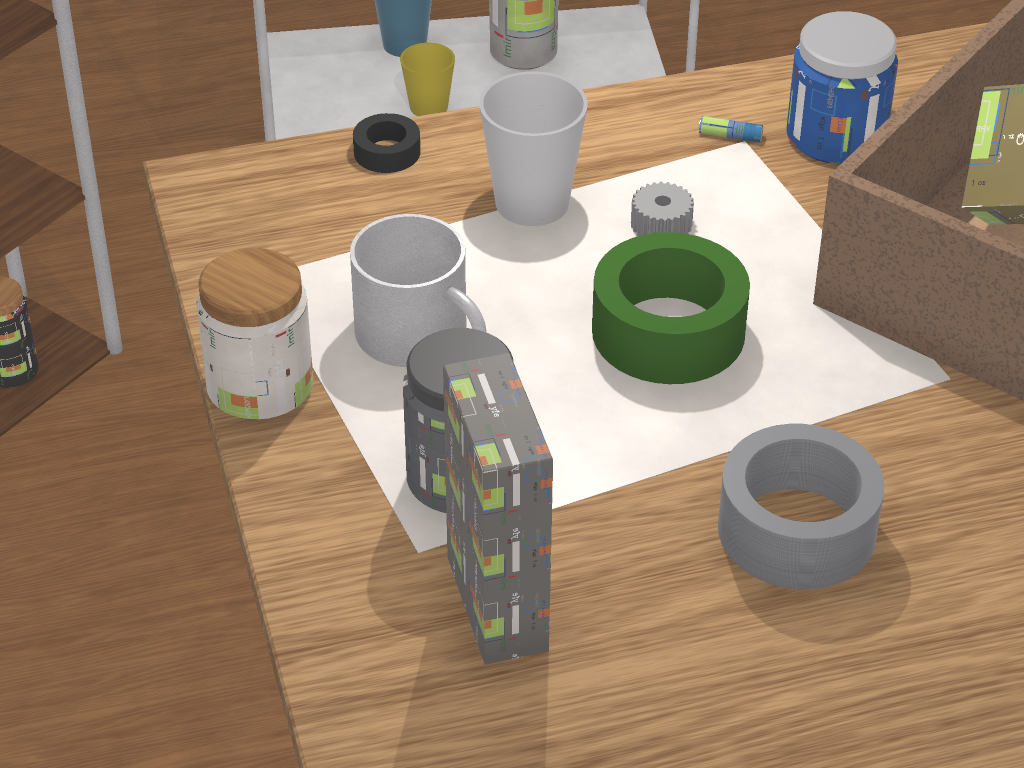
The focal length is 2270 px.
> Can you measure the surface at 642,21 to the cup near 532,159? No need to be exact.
Approximately 141 cm.
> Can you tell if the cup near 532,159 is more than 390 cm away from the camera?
no
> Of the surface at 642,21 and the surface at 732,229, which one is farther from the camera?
The surface at 642,21 is deeper.
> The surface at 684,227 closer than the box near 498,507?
no
